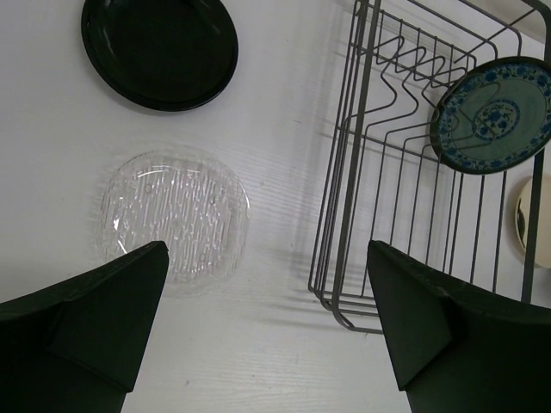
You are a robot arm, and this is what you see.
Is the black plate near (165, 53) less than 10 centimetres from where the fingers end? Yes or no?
No
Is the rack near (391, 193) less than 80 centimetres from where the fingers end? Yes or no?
Yes
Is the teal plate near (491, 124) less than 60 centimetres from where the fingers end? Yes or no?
Yes
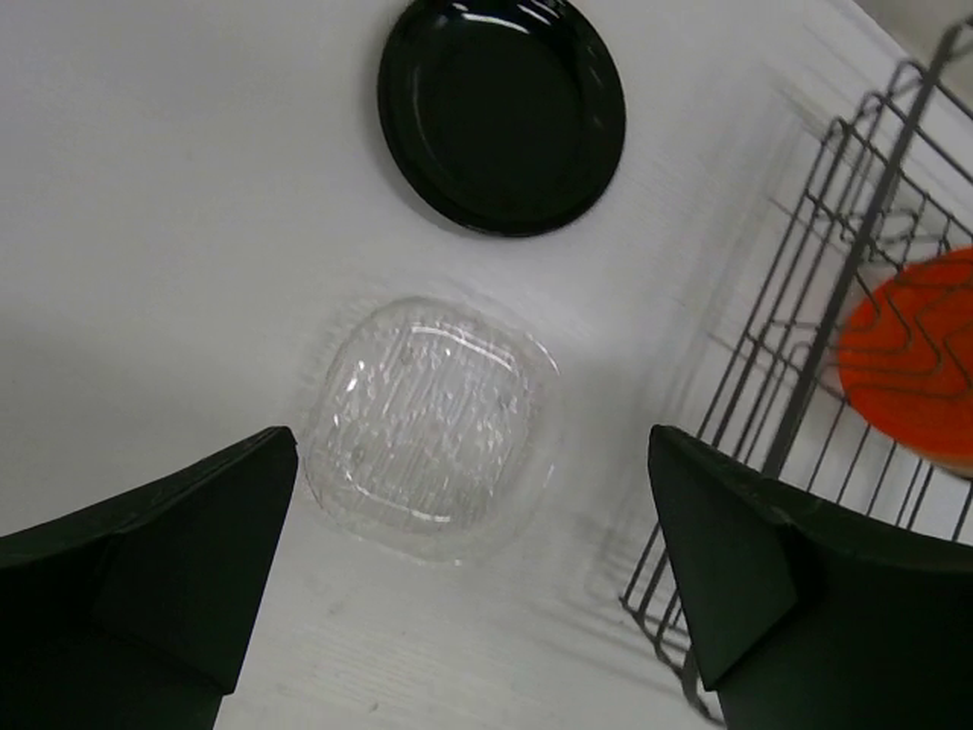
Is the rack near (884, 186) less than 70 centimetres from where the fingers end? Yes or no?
Yes
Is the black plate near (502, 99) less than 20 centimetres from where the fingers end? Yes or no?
No
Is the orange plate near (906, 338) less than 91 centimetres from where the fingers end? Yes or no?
Yes
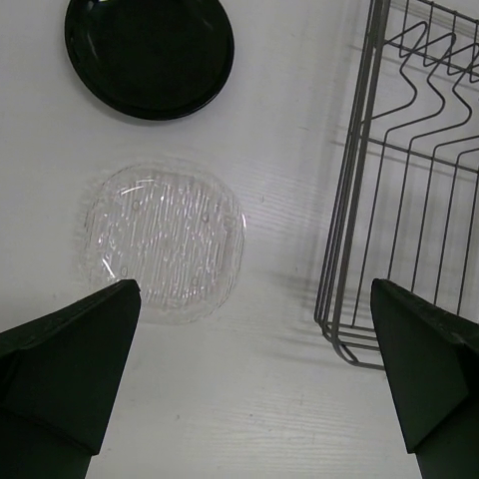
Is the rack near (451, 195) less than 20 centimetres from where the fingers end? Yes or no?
No
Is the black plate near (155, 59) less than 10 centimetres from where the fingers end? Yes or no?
No
